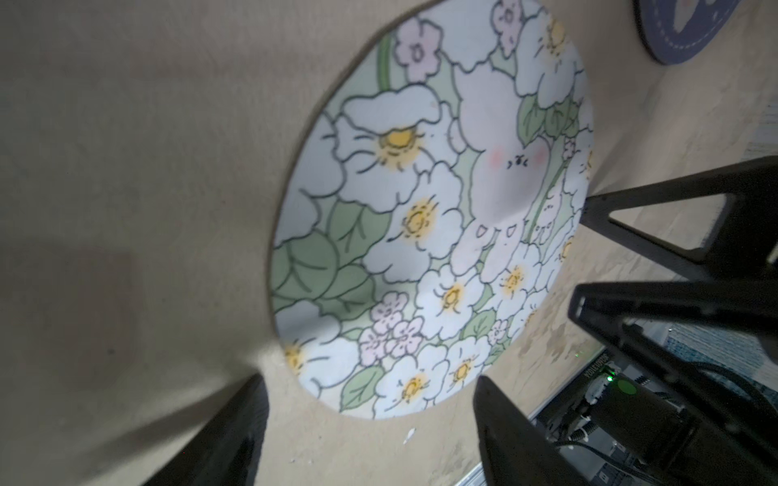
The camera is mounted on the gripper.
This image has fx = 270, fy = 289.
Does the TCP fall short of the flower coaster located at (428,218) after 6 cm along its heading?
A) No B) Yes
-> A)
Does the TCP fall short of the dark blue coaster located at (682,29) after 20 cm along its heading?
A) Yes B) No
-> B)
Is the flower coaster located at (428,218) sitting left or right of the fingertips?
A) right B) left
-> A)
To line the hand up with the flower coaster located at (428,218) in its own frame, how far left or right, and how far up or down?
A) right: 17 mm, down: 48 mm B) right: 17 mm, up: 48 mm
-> B)
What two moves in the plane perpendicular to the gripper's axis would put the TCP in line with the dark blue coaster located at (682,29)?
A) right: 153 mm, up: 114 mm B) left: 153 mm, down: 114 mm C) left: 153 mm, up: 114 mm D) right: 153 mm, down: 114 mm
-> A)
